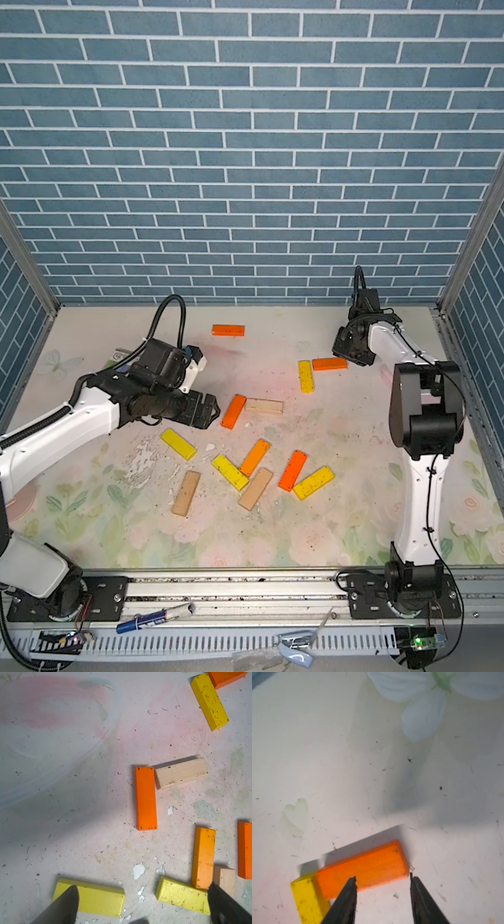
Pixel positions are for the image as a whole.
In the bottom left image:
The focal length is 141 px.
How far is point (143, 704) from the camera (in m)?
0.233
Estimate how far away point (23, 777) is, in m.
0.190
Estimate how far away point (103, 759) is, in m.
0.213
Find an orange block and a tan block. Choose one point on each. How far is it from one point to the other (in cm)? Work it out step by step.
Orange block: at (145, 798), depth ≈ 20.8 cm
Tan block: at (181, 772), depth ≈ 22.3 cm
Offset in the image plane ≈ 6.9 cm
Depth offset = 22.3 - 20.8 = 1.5 cm
Distance = √(offset in the image plane² + depth offset²) = √(6.9² + 1.5²) = 7.1 cm
